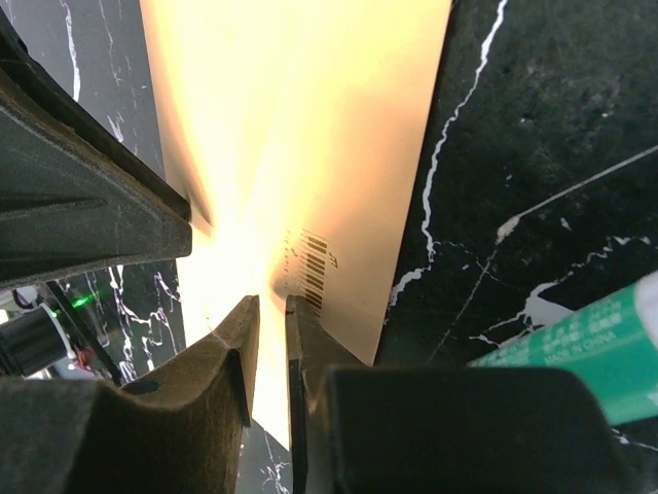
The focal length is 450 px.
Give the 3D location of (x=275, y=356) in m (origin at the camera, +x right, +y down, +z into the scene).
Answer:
(-0.022, 0.043, 0.175)

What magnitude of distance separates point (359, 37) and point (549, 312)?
0.230 feet

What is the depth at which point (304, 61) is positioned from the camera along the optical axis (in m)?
0.11

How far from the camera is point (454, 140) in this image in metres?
0.09

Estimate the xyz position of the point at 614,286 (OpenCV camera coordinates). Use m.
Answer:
(0.052, 0.007, 0.085)

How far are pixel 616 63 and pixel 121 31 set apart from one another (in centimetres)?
15.9

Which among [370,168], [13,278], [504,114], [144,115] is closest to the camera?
[504,114]

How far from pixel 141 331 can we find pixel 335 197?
23.5cm

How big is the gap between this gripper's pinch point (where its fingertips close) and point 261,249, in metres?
0.02

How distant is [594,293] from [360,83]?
6.4cm

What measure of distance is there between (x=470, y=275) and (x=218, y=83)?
0.09m

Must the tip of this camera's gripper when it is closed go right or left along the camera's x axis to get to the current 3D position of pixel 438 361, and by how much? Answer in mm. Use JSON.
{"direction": "right", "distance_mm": 49}

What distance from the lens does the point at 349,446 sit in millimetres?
31

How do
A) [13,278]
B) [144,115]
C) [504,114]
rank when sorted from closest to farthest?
1. [504,114]
2. [13,278]
3. [144,115]

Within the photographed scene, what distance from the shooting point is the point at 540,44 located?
77 millimetres

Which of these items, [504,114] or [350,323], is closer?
[504,114]

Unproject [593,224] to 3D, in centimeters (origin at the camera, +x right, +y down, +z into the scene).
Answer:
(4.7, -0.4, 8.3)

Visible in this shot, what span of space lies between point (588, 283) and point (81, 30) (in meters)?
0.20

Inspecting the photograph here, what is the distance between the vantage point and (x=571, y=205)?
0.276 ft

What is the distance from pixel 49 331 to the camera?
0.43 m

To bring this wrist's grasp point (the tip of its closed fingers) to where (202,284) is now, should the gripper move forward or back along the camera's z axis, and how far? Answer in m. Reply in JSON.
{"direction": "forward", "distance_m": 0.047}

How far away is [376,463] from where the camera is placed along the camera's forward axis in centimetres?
3.0

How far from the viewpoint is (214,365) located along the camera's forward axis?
0.08m

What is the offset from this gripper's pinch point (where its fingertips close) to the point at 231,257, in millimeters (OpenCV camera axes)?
(-17, -15, 19)

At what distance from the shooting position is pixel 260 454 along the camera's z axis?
0.24 m

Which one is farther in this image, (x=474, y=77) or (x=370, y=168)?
(x=370, y=168)

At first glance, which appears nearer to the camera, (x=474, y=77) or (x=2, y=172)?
(x=474, y=77)
